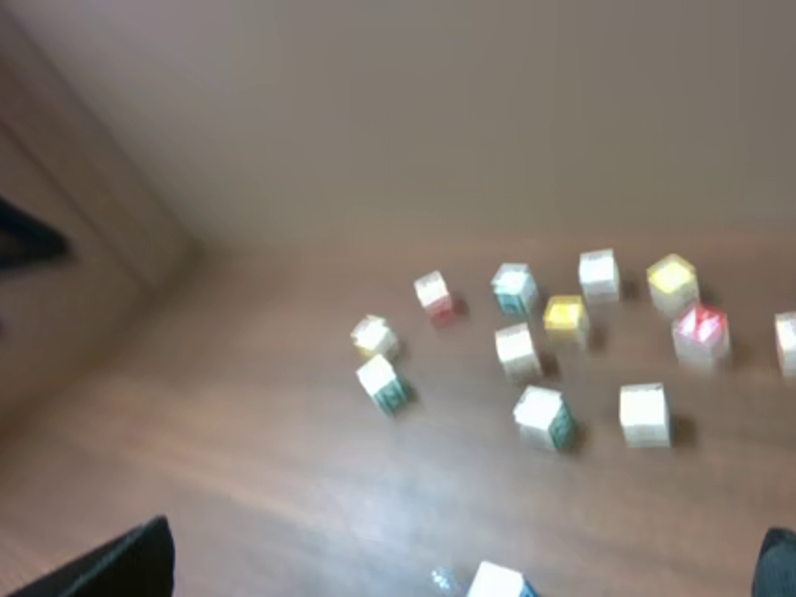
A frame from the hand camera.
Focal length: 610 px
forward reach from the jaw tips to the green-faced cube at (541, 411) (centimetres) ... 32.1
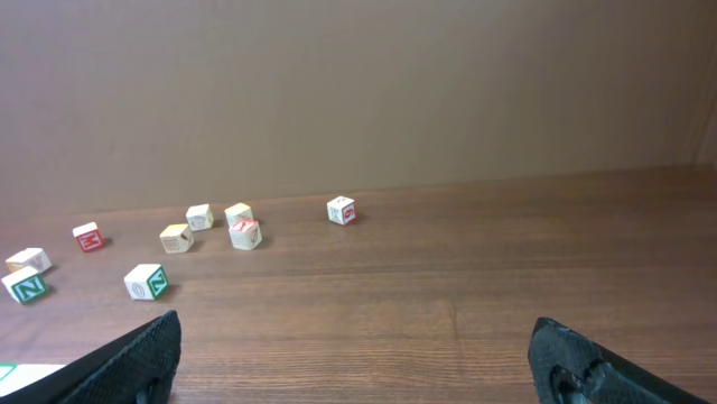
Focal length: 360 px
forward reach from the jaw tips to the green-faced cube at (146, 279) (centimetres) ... 26.0
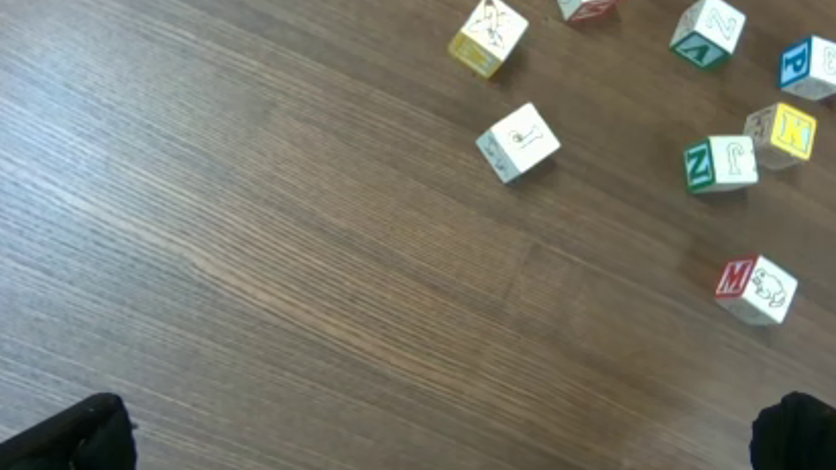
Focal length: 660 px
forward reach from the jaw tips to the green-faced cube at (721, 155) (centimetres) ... 29.1
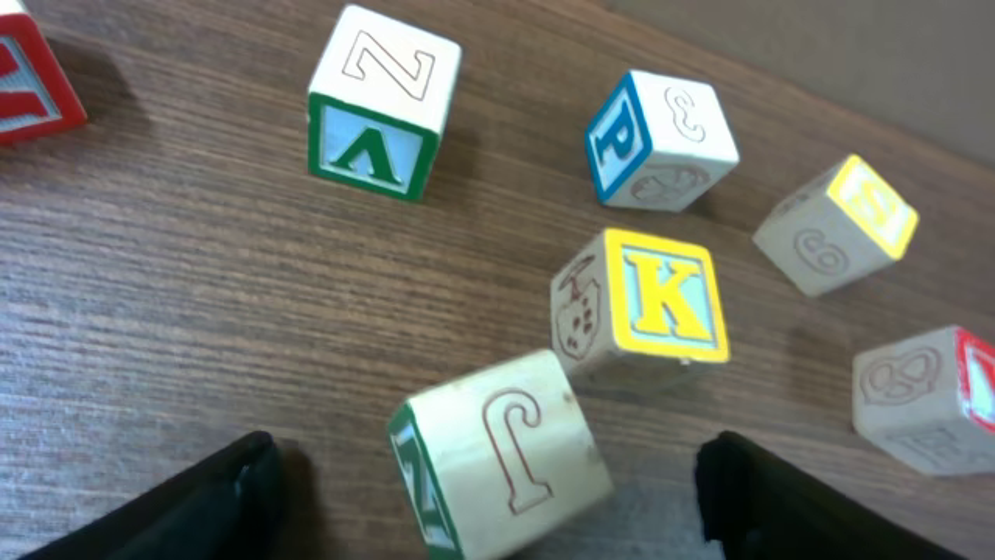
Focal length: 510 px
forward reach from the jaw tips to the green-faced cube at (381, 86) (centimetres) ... 5.0
